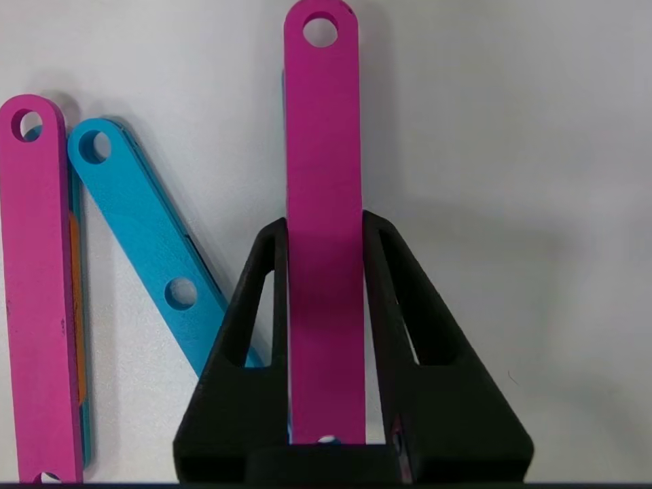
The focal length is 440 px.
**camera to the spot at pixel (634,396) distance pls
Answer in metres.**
0.137m

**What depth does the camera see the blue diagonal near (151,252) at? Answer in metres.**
0.127m

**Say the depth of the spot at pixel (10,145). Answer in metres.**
0.121m

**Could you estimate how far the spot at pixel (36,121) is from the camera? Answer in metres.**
0.132m

